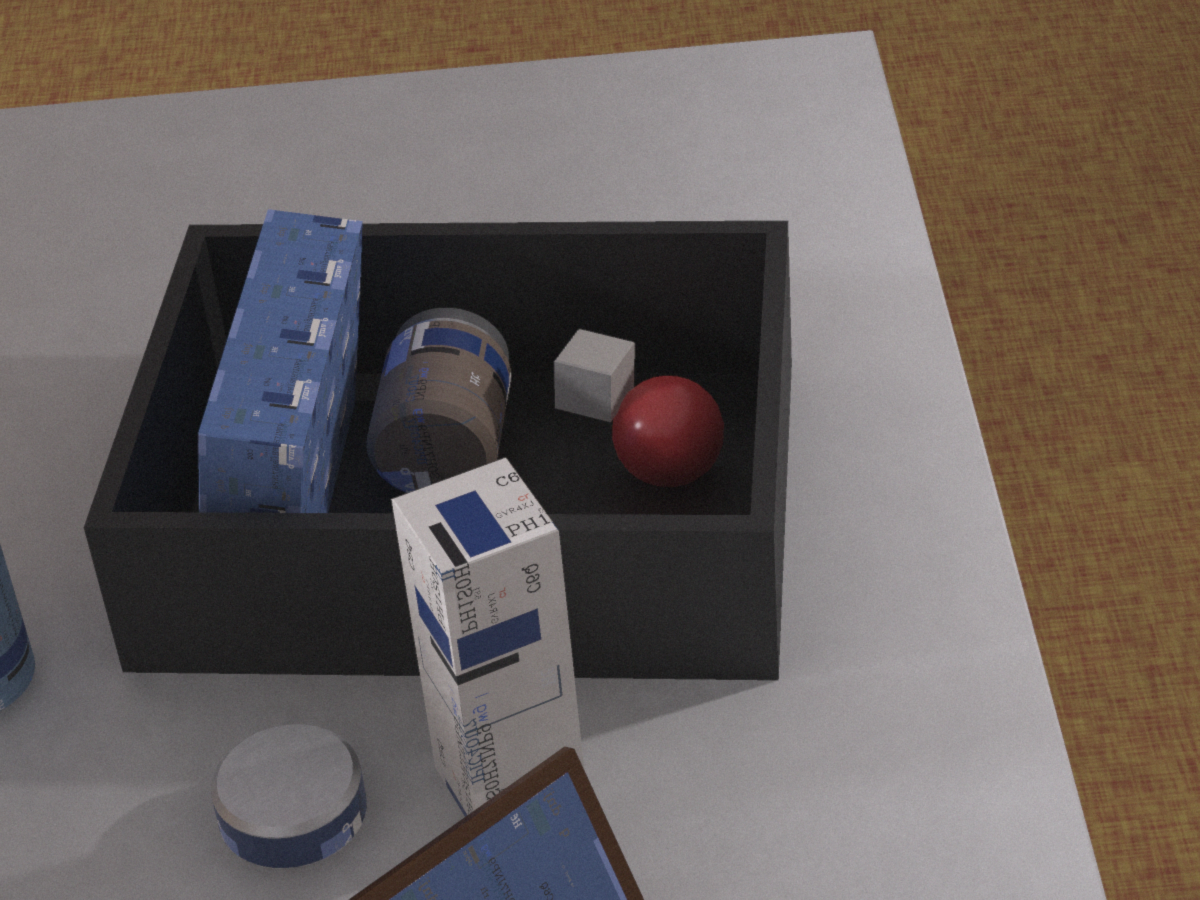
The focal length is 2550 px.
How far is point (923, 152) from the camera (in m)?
3.460
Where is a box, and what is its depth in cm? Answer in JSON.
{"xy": [286, 372], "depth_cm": 151.7}
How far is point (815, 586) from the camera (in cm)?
157.4
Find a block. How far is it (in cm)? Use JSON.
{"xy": [594, 375], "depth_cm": 160.2}
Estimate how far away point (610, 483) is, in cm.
165.5
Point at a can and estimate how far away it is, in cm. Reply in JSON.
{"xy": [289, 796], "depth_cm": 142.4}
